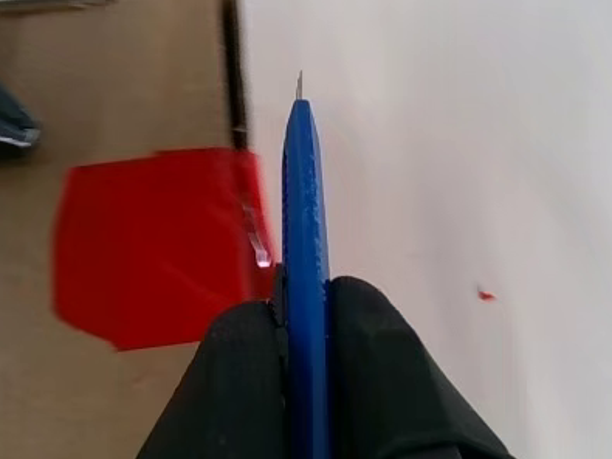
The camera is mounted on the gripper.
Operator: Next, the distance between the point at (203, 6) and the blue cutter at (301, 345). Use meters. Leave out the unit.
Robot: 0.109
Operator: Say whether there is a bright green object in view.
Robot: No, there is no bright green object in view.
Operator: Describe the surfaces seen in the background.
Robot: The background shows a brownish surface on the left and a plain whitish surface on the right.
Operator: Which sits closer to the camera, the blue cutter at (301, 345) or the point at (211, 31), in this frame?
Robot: blue cutter at (301, 345)
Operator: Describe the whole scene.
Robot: Black gripper fingers hold a slim blue tool upright, with a thin metal tip pointing toward the top of the photo. Behind it, a blurry flat red item lies on a brownish surface at the left, and a whitish surface with a tiny red speck fills the right. Part of a dark object shows at the left edge.
